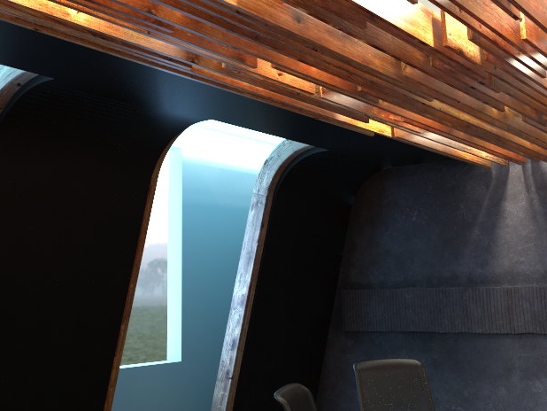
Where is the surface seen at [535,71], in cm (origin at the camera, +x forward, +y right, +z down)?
(442, 149, -77)

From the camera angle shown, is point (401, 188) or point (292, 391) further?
point (401, 188)

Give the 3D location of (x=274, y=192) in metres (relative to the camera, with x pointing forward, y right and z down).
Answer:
(7.76, 0.01, -0.13)

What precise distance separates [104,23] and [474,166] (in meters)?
5.49

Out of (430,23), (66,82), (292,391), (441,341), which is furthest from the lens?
(441,341)

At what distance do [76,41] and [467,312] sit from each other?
5643mm

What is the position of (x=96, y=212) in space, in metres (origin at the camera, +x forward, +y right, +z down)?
(5.92, -1.34, 0.05)

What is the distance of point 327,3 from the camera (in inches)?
131

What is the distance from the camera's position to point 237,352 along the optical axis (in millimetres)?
7752

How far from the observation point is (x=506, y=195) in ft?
26.2

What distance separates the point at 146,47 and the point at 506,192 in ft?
17.1

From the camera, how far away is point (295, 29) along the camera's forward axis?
143 inches

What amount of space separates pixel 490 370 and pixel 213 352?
287 centimetres

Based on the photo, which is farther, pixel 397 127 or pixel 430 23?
pixel 397 127

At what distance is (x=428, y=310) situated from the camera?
837 cm

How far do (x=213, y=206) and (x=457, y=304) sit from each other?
2.82 meters

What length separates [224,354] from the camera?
7823mm

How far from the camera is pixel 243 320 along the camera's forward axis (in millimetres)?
7737

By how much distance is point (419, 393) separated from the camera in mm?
5897

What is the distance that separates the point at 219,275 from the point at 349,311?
1.50 meters

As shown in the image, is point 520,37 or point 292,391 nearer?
point 520,37

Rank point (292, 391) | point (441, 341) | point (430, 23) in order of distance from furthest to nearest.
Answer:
point (441, 341) > point (292, 391) > point (430, 23)

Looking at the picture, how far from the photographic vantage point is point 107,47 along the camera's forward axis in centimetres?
385
